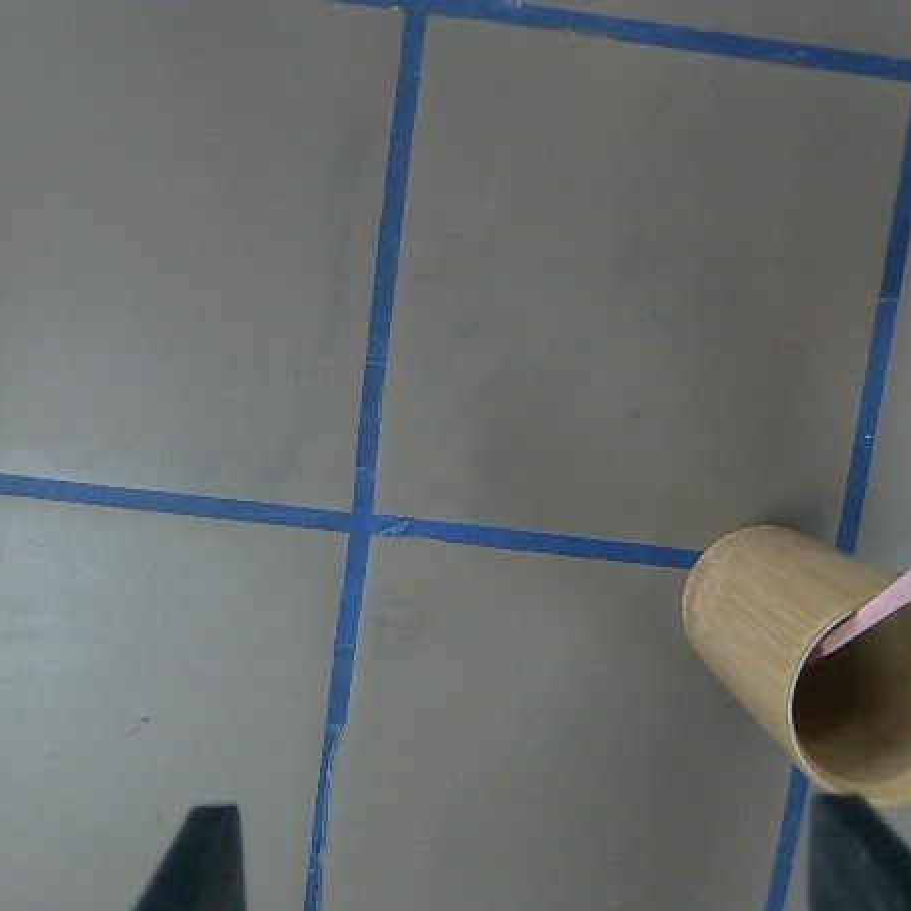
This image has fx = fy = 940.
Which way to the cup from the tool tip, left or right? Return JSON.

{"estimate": "right"}

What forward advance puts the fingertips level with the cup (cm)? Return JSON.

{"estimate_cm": 22.8}

